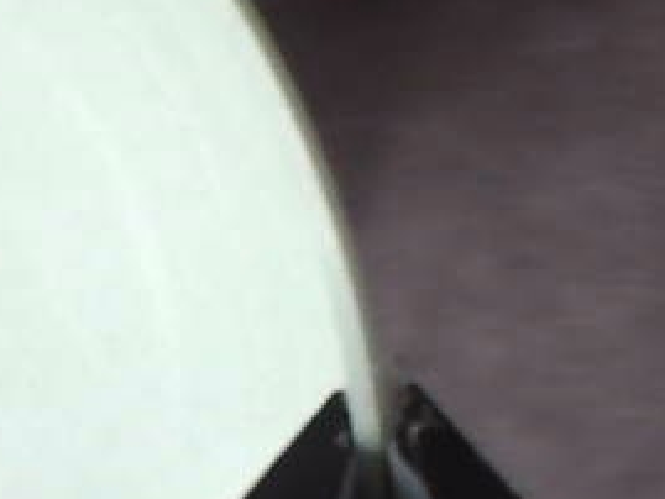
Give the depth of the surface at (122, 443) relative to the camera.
16.4cm
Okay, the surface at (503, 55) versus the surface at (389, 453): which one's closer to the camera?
the surface at (389, 453)
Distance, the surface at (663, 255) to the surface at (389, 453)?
12.9cm
